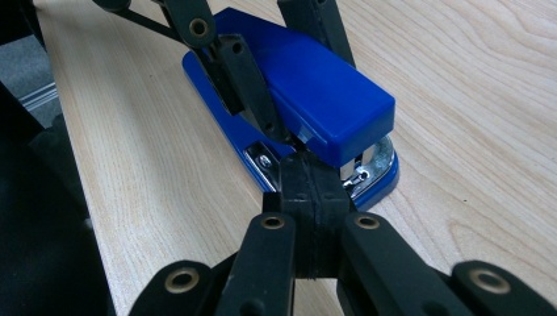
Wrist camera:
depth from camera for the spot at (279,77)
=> It's roughly 9.0 centimeters from the lens.
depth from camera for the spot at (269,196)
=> It's roughly 7.6 centimeters from the lens.
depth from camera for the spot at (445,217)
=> It's roughly 11.6 centimeters from the lens.
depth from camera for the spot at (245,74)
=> It's roughly 8.6 centimeters from the lens.
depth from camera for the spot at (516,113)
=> It's roughly 13.5 centimeters from the lens.
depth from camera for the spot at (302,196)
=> It's roughly 6.9 centimeters from the lens.
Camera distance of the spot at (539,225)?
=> Around 11.0 centimeters.
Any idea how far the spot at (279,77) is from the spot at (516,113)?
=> Approximately 12.2 centimeters.
